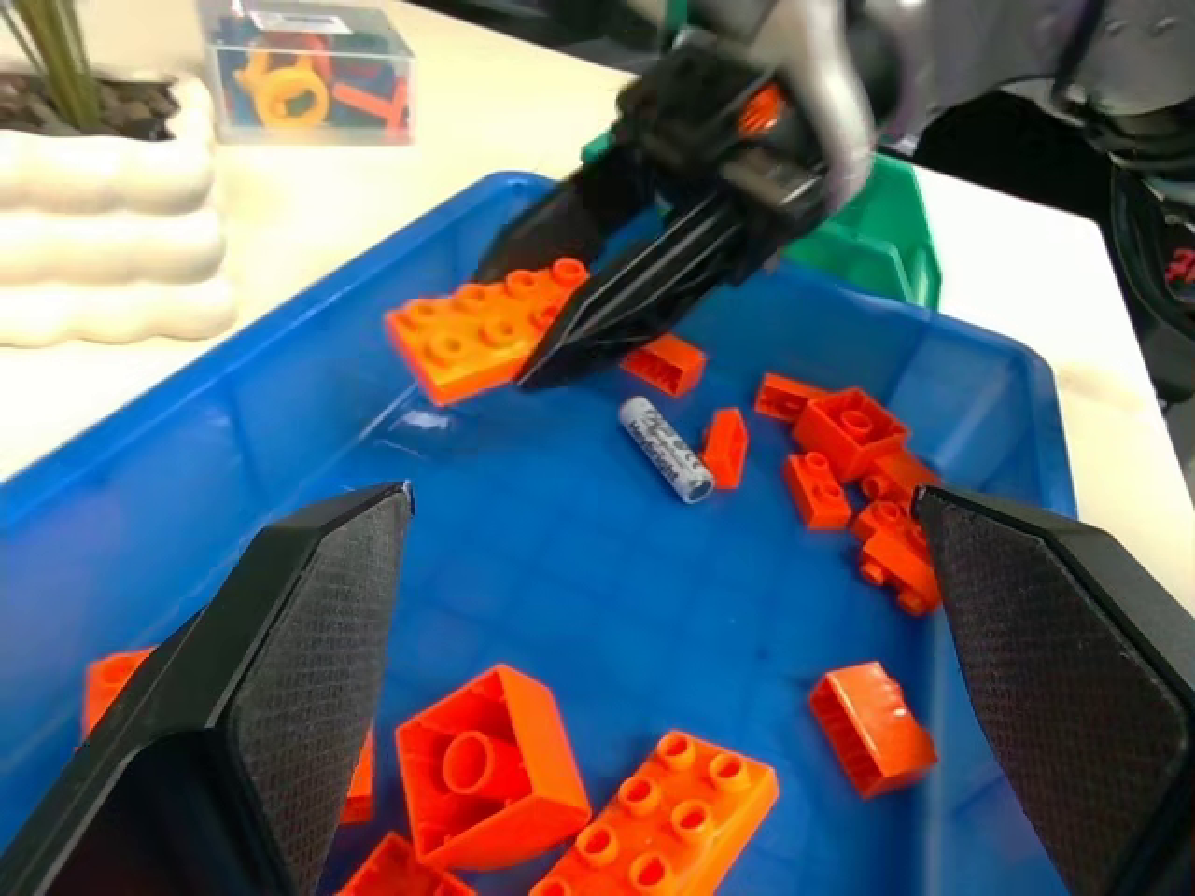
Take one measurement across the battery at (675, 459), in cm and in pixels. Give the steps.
Actual size ≈ 4.6 cm
Edge pixels: (627, 401), (705, 496)
Size in the image = √((705 − 627)² + (496 − 401)²) = 123 px
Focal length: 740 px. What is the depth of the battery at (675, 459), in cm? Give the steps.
Distance from the camera = focal length × actual size ÷ size in the image = 740 × 4.6 ÷ 123 = 27.7 cm
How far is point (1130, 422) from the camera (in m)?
0.38
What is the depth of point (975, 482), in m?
0.27
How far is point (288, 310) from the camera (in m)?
0.21
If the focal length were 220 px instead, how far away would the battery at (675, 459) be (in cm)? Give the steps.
Distance from the camera = focal length × actual size ÷ size in the image = 220 × 4.6 ÷ 123 = 8.2 cm
